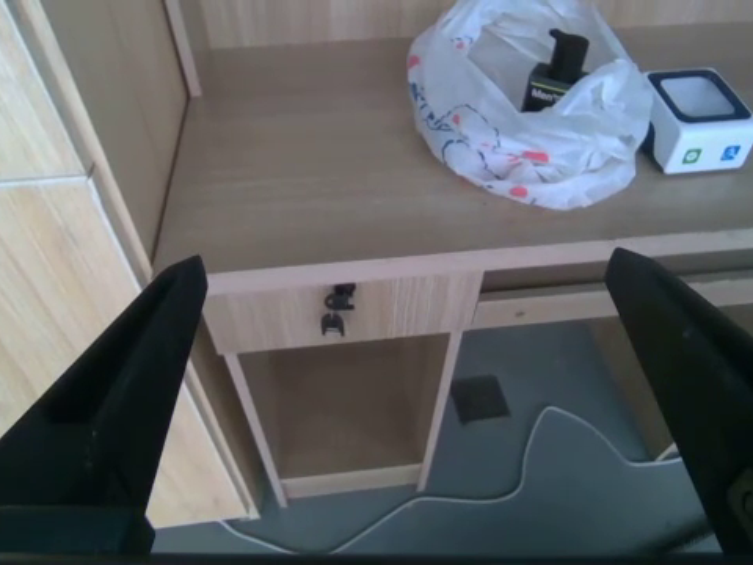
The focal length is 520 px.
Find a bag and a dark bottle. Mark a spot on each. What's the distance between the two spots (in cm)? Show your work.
Bag: at (549, 157), depth ≈ 49.0 cm
Dark bottle: at (552, 77), depth ≈ 50.0 cm
Difference across the image ≈ 8.3 cm
Depth difference = 50.0 - 49.0 = 1.0 cm
Straight-line distance = sqrt(difference across the image^2 + depth difference^2) = sqrt(8.3^2 + 1.0^2) = 8.4 cm
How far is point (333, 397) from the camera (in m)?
1.038
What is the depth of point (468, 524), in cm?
100.9
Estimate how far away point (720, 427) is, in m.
0.089
